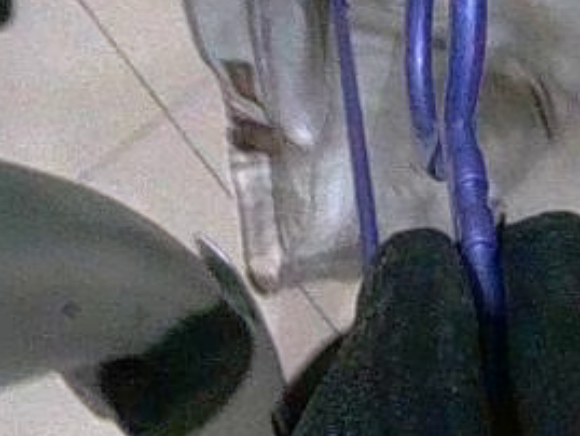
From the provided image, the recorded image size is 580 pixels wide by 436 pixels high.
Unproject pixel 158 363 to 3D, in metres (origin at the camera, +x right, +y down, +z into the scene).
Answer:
(-0.064, 0.072, 0.448)

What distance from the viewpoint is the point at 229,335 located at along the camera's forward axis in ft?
1.572

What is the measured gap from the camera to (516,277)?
0.081m

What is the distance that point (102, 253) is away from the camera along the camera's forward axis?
0.390 meters

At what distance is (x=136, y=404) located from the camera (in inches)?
17.76

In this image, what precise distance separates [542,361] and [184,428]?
423 millimetres

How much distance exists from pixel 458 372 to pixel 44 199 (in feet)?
1.067

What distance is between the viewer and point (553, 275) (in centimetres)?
7.7

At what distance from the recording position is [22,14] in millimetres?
1124

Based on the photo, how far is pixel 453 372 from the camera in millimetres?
68

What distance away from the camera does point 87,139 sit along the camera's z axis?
1009 millimetres

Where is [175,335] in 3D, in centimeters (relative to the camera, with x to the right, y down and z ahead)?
(-5.6, 5.9, 45.1)

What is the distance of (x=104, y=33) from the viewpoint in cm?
106.3

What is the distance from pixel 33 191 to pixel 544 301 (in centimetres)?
32.4

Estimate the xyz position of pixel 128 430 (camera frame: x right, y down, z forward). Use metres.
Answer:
(-0.080, 0.107, 0.459)
